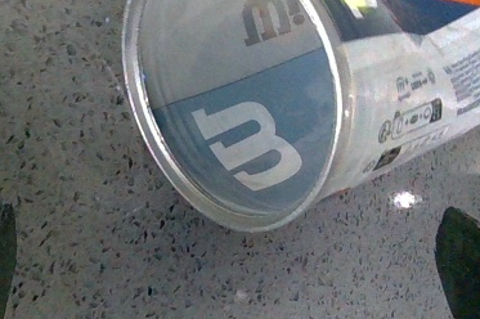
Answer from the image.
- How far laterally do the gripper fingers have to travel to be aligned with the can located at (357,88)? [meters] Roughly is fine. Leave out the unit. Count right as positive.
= 0.03
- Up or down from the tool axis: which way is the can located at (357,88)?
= up
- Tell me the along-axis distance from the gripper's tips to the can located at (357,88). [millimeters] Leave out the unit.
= 22
